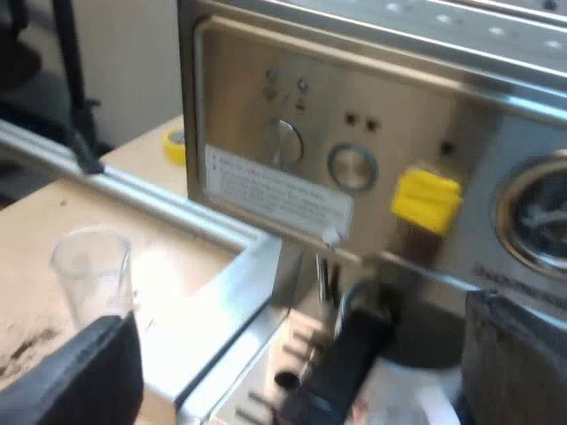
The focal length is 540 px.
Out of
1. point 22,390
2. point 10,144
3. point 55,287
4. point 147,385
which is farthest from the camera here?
point 10,144

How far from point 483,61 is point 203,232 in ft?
1.44

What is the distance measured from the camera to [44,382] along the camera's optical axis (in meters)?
0.08

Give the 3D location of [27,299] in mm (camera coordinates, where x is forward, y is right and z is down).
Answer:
(500, -242, 71)

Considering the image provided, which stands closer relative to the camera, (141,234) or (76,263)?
(76,263)

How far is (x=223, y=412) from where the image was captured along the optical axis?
1.200ft

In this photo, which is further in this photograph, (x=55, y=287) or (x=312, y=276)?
(x=55, y=287)

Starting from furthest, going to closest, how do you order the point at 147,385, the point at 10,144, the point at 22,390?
the point at 10,144 > the point at 147,385 > the point at 22,390

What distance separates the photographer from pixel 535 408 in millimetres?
85

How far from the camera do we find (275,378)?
1.285 ft

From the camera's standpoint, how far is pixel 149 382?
1.255 feet

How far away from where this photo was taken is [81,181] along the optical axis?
25.06 inches

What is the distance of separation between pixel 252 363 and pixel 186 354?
1.96 inches

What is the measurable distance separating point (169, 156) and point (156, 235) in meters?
0.16

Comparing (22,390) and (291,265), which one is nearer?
(22,390)

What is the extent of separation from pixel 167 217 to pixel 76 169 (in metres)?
0.14

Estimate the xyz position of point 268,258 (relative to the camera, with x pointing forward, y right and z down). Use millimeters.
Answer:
(503, -21, 34)

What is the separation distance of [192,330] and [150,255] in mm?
164

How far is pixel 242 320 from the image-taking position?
17.21 inches

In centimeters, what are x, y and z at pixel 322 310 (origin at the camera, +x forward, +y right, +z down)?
(41.0, 2.3, 6.7)

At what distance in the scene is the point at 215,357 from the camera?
1.332 ft

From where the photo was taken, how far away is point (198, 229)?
1.901ft

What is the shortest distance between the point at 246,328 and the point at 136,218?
0.782 feet
